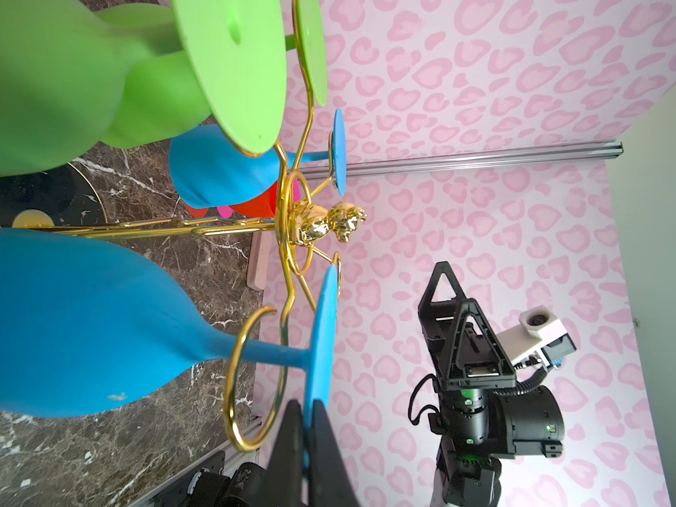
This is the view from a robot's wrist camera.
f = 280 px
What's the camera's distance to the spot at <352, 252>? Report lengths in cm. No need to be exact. Somewhere near 91 cm.
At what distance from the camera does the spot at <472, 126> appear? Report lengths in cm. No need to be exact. Close to 79 cm.
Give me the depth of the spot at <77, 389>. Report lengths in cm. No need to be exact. The camera is 10 cm from the spot at <77, 389>.
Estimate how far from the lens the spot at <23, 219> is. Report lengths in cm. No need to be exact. About 23 cm.
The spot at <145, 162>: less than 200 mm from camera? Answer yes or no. no
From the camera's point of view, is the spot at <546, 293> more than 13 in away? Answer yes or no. yes
